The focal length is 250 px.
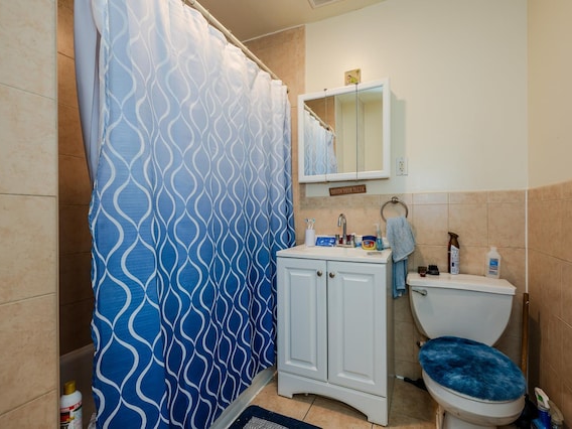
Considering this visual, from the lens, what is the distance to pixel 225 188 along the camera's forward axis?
1.29 meters

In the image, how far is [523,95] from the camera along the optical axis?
131 centimetres

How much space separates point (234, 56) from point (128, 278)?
120 centimetres

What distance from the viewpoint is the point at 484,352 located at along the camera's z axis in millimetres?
1072

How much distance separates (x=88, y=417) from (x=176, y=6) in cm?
193

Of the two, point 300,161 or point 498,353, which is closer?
point 498,353

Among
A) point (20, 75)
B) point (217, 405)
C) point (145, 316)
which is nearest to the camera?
point (20, 75)

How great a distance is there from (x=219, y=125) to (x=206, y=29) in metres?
0.42

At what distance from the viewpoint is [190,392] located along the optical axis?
3.56ft

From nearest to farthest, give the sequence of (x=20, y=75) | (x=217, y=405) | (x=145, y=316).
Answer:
(x=20, y=75)
(x=145, y=316)
(x=217, y=405)

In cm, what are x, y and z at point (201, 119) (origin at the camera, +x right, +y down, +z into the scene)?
(-37, -43, 116)

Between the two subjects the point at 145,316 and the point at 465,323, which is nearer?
the point at 145,316

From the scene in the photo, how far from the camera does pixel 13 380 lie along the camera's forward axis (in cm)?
59

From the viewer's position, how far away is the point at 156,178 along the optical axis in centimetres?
98

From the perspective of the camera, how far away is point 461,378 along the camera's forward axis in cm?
93

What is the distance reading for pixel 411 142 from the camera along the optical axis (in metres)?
1.55

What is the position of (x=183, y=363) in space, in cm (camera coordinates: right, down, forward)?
(-42, 61, 107)

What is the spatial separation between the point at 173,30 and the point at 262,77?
63cm

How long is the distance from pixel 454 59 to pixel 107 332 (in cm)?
210

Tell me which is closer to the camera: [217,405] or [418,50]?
[217,405]

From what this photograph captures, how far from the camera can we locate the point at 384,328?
48.3 inches

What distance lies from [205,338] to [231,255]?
1.29 feet

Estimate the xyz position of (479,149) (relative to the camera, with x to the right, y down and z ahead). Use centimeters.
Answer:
(111, -37, 140)
